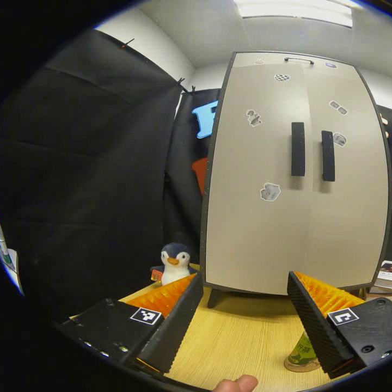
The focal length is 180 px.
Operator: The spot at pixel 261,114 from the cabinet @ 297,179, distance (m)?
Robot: 0.219 m
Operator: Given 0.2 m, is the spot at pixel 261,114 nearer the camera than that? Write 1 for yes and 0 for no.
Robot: 0
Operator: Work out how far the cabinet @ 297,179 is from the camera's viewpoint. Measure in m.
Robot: 0.338 m
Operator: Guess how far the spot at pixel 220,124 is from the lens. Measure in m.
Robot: 0.460 m
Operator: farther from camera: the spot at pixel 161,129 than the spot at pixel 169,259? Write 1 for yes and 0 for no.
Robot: 1
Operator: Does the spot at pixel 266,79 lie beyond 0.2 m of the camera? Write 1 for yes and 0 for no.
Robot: 1
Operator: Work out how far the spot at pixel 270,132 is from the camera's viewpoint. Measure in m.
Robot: 0.380 m
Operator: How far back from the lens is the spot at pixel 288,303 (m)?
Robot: 0.416 m
